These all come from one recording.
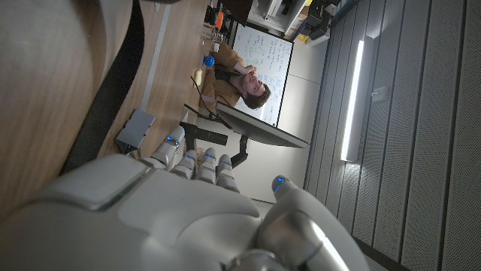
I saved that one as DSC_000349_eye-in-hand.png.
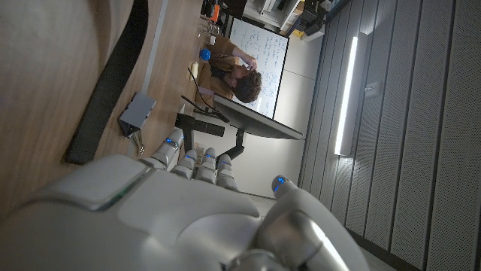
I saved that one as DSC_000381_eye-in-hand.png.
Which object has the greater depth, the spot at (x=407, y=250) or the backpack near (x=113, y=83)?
spot at (x=407, y=250)
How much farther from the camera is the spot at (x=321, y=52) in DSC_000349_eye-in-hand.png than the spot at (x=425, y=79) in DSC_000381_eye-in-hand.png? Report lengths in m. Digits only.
1.33
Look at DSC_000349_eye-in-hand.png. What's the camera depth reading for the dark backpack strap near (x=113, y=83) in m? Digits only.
0.14
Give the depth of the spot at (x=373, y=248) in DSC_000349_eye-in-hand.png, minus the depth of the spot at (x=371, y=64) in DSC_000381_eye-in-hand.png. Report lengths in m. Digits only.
-0.31
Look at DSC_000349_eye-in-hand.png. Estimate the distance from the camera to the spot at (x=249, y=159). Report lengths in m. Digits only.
2.35
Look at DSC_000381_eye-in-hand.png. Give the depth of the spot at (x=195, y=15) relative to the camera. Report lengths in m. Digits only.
0.48
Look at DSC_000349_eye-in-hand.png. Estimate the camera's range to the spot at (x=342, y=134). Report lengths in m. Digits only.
1.89
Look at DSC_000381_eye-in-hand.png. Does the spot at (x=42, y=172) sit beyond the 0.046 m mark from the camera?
yes
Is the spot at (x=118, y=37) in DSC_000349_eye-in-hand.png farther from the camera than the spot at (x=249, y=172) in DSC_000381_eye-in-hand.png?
no
